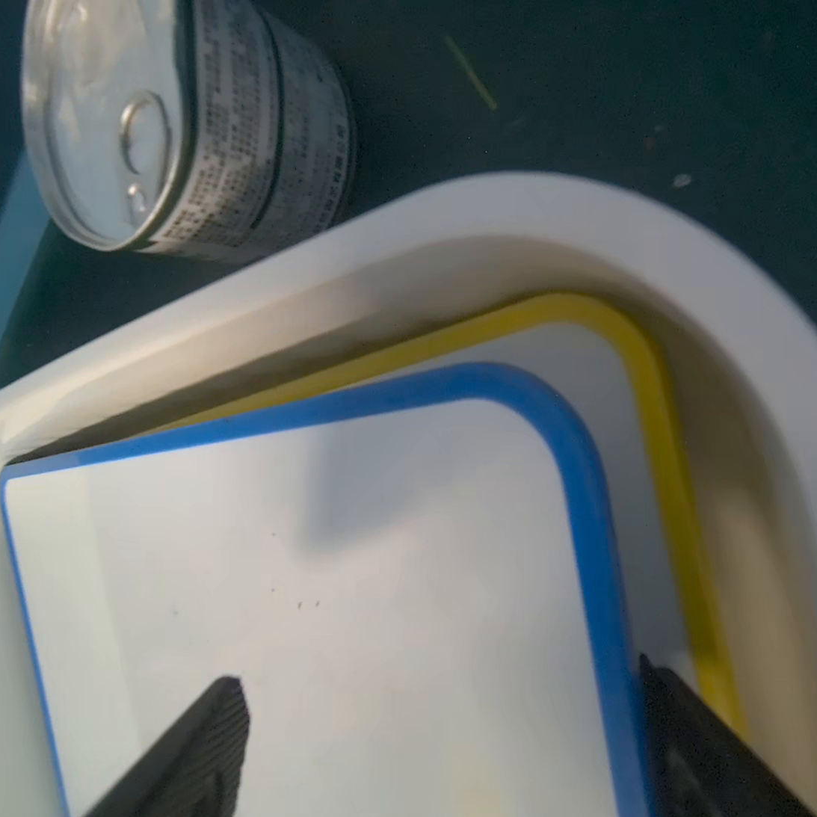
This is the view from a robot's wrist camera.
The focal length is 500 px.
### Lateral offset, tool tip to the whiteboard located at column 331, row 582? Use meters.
Approximately 0.024 m to the left.

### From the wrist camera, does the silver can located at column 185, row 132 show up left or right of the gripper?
Pretty sure it's left.

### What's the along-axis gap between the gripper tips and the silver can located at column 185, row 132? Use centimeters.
Around 6.7 cm forward.

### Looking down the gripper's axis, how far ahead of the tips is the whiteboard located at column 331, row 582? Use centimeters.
3.0 cm ahead.

